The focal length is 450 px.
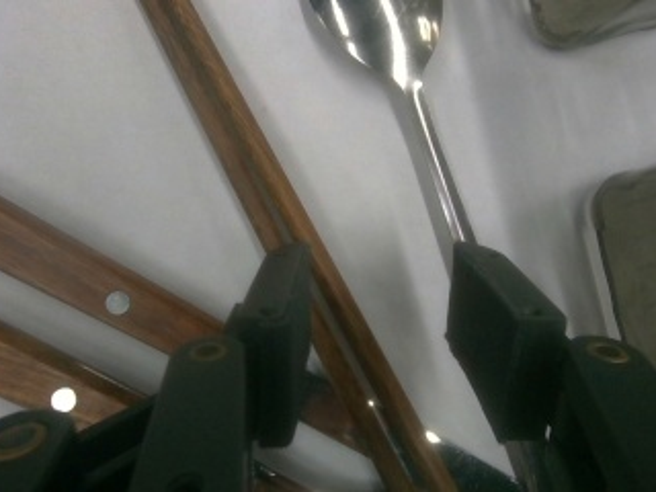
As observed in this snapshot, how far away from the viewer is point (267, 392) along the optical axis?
0.072 metres

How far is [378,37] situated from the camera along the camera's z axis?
0.423 ft

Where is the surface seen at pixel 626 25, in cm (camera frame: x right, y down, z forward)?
(8.4, -6.2, 12.3)

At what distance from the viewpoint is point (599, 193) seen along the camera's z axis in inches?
5.17

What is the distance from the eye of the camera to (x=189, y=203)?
0.126 meters

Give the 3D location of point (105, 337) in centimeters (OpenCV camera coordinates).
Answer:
(-6.1, 2.5, 12.4)

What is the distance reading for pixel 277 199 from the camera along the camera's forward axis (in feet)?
0.412

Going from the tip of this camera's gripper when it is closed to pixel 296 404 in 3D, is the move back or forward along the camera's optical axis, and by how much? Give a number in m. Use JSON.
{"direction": "back", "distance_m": 0.036}

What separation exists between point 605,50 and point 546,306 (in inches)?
4.21

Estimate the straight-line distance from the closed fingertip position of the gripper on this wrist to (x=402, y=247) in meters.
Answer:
0.022

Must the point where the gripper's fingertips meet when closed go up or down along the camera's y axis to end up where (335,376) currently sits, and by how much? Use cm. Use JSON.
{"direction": "down", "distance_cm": 3.0}

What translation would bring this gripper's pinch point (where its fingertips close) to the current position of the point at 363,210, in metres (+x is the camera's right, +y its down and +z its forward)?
(-0.001, -0.017, 0.018)

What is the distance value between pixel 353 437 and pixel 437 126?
9.3cm

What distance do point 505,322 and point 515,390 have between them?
1.1cm

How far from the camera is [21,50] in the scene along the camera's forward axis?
121 millimetres

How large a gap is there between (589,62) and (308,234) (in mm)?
102

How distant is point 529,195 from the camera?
0.439 feet

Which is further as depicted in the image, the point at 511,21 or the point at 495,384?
the point at 511,21

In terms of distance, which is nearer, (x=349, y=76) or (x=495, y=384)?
(x=495, y=384)

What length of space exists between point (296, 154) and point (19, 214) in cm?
7.2

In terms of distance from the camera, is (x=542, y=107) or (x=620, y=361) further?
(x=542, y=107)

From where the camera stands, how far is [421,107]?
13.1 cm

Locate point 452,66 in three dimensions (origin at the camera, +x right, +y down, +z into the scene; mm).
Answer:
(37, -53, 131)

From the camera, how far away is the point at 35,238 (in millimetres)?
112

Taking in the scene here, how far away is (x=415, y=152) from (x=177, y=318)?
0.081m
